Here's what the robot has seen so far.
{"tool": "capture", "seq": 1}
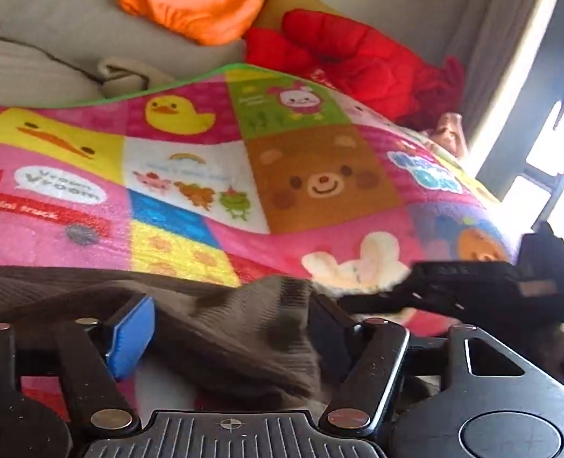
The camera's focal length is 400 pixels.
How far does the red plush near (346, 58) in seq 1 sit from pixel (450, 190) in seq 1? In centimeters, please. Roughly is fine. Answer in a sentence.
The distance separating pixel (450, 190) in seq 1 and the red plush near (346, 58) in seq 1 is roughly 50 cm.

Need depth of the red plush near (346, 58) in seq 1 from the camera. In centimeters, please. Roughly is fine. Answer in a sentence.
The red plush near (346, 58) in seq 1 appears at a camera distance of 93 cm.

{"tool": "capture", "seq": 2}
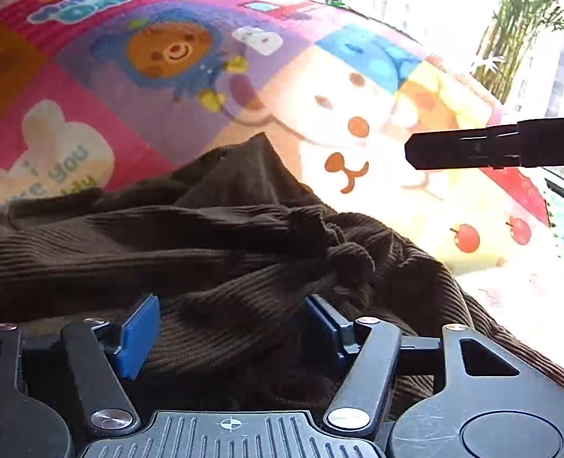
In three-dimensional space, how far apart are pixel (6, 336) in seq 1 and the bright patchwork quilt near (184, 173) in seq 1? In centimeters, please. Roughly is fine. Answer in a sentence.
The vector from pixel (6, 336) in seq 1 to the bright patchwork quilt near (184, 173) in seq 1 has a length of 50 cm.

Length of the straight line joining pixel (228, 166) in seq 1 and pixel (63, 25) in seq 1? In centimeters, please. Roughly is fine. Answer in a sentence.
The direct distance between pixel (228, 166) in seq 1 and pixel (63, 25) in seq 1 works out to 69 cm.

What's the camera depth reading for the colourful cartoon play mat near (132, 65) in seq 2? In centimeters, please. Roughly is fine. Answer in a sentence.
The colourful cartoon play mat near (132, 65) in seq 2 has a depth from the camera of 36 cm.

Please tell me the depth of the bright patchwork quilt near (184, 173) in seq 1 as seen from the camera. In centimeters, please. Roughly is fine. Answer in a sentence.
The depth of the bright patchwork quilt near (184, 173) in seq 1 is 57 cm.

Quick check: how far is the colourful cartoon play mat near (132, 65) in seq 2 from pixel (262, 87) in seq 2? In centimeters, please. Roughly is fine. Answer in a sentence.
The 3D distance between the colourful cartoon play mat near (132, 65) in seq 2 and pixel (262, 87) in seq 2 comes to 13 cm.

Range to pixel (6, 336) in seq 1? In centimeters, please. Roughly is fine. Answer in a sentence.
From where the picture was taken, pixel (6, 336) in seq 1 is about 8 cm away.

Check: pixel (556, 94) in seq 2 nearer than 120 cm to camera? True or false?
False

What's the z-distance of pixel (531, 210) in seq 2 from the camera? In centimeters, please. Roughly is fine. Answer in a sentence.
In camera coordinates, pixel (531, 210) in seq 2 has a depth of 37 cm.

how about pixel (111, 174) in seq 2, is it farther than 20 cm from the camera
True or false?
True

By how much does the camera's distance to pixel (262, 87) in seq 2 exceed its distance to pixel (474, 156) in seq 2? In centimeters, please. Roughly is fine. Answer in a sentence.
Pixel (262, 87) in seq 2 sits deeper in the scene than pixel (474, 156) in seq 2, by 19 cm.

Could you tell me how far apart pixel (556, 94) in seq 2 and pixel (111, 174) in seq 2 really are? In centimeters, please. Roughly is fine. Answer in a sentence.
In the real scene, pixel (556, 94) in seq 2 and pixel (111, 174) in seq 2 are separated by 231 cm, point to point.

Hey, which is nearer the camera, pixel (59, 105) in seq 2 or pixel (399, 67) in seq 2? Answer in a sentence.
Looking at pixel (59, 105) in seq 2 and pixel (399, 67) in seq 2, what sits nearer the lens is pixel (59, 105) in seq 2.

